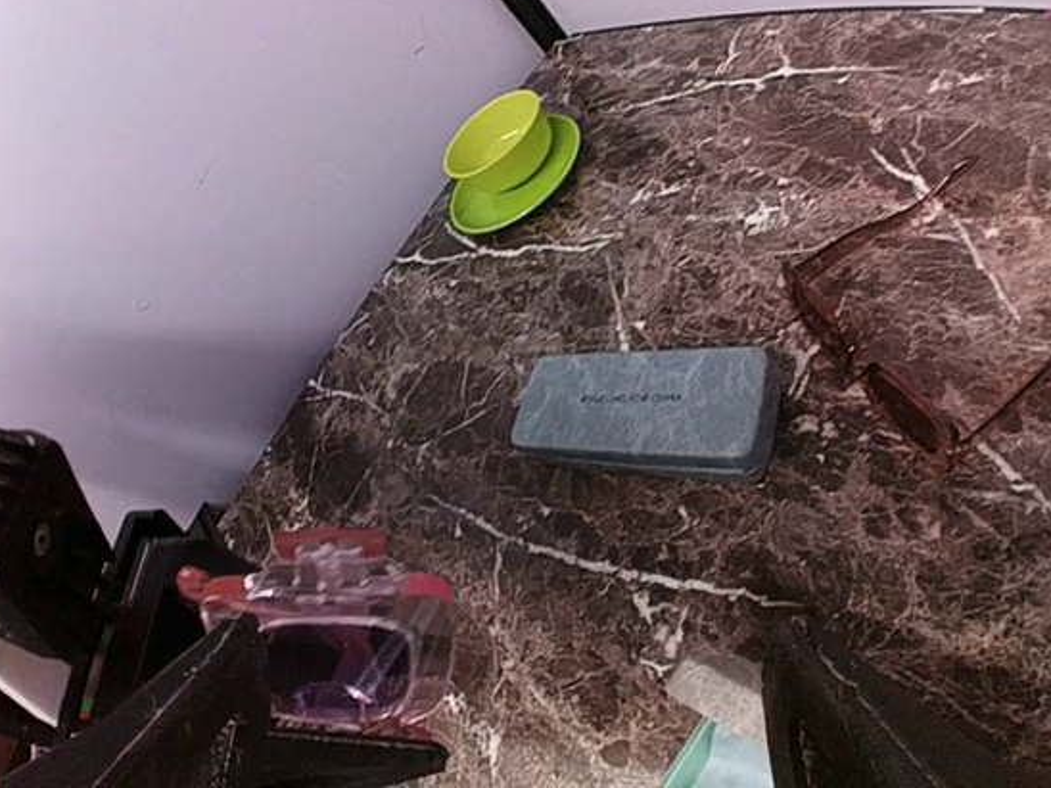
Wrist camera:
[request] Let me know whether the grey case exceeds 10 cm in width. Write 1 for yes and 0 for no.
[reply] 0
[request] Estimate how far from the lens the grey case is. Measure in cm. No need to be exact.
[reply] 35 cm
